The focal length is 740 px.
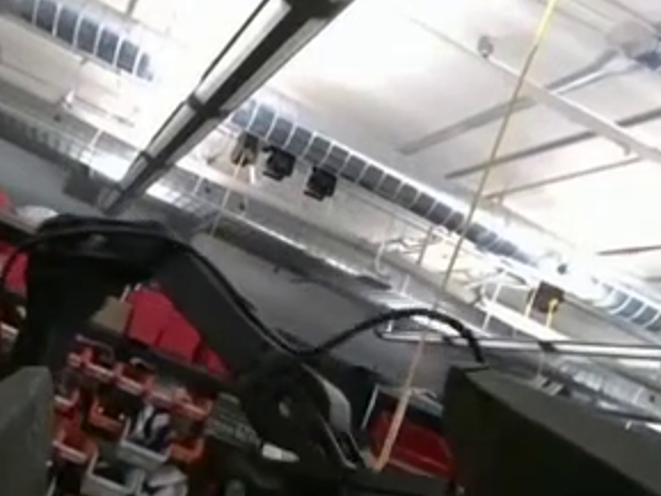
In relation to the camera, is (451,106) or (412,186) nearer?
(451,106)

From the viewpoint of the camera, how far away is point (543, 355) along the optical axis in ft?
17.534

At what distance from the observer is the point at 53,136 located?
4499 millimetres

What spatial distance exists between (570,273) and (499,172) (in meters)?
0.812

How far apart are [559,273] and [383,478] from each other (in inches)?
176.66

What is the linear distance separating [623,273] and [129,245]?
4.728 metres

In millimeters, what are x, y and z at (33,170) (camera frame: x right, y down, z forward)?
(-2025, -538, 4760)

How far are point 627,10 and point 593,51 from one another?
0.918ft

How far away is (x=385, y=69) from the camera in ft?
12.498

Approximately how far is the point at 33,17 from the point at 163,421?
2.460 m

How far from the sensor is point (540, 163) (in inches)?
167.86

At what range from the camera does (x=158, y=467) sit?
216.6cm

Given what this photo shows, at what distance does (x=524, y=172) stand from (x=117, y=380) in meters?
2.898

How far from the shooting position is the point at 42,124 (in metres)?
4.465

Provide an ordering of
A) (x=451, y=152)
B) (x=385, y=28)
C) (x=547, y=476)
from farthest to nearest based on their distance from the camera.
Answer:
(x=451, y=152) > (x=385, y=28) > (x=547, y=476)

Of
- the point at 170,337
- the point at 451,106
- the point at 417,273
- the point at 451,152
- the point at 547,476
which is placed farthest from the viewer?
the point at 417,273

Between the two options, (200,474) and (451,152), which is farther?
(451,152)

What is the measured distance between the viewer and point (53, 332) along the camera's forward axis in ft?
1.933

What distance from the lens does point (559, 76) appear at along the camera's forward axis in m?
3.551

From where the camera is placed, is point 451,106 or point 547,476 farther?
point 451,106

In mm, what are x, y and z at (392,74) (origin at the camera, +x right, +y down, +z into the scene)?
(282, -864, 3833)

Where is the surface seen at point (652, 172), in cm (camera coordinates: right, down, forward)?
(153.8, -36.6, 401.4)

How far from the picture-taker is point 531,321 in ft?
17.092
